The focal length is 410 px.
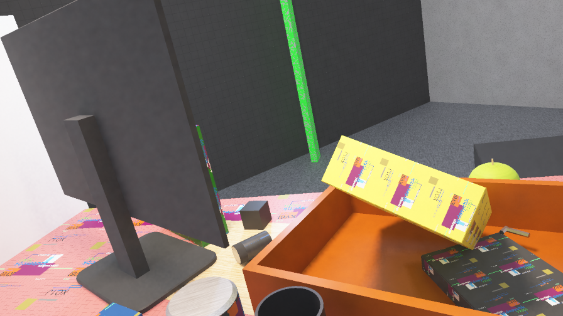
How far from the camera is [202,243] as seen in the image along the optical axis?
0.736 metres

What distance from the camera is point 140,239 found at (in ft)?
2.638

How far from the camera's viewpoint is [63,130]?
70.8 centimetres

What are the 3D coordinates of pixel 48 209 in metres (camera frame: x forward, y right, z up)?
(0.967, -0.550, -0.121)

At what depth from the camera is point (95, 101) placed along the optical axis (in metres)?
0.580

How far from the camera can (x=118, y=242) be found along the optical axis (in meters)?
0.658

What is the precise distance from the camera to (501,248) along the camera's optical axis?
1.717 ft

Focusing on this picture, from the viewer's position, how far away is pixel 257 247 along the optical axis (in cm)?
65.9

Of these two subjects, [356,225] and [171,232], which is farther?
[171,232]

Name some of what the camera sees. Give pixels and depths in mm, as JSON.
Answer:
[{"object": "battery", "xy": [251, 247], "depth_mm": 655}, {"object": "block", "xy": [256, 215], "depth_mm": 749}, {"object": "box", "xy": [410, 191], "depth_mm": 431}, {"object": "monitor", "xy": [122, 141], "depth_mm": 573}]

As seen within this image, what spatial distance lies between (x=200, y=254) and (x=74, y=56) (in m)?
0.365

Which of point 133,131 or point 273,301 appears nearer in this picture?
point 273,301

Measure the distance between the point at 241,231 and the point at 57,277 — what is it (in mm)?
344

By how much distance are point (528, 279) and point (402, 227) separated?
0.217 metres

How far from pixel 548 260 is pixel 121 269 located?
640 millimetres

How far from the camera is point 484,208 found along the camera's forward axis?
0.455m

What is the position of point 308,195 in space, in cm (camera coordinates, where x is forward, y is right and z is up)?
(85.9, 5.6, -8.0)

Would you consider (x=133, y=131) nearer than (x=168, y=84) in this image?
No
